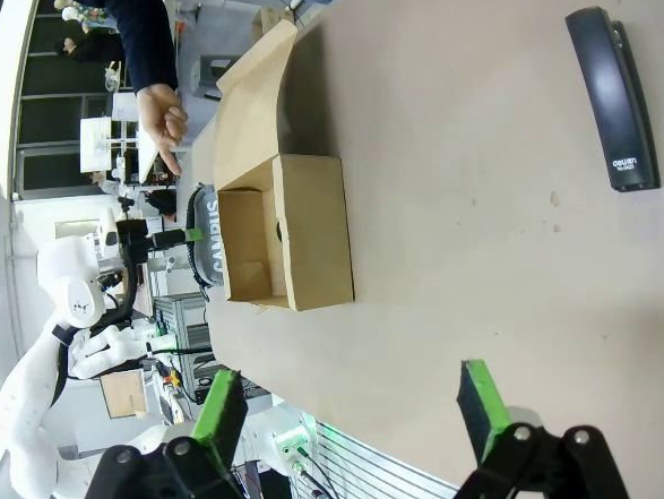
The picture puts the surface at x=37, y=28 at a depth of 430.7 cm.
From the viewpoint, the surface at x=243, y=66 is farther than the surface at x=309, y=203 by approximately 10.2 cm.
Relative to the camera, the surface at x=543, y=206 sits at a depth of 28.2 cm.
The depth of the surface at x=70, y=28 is 461.2 cm.
